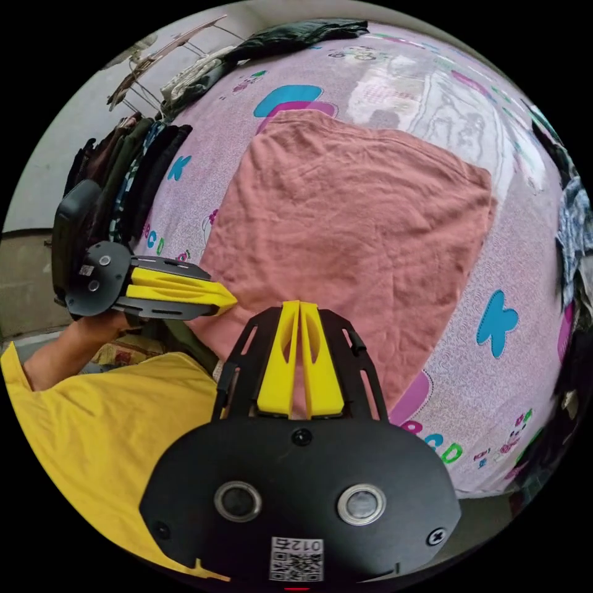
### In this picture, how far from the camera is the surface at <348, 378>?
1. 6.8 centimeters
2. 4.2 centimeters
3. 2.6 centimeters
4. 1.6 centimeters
1

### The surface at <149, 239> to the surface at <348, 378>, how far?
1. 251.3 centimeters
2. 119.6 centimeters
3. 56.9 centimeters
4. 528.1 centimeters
3

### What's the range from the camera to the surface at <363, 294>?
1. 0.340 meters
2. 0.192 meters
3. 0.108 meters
2

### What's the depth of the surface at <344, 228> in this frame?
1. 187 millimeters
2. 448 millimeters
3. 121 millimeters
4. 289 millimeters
1

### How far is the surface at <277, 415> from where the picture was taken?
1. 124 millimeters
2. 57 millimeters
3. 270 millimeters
2

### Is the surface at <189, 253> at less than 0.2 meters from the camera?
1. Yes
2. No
2

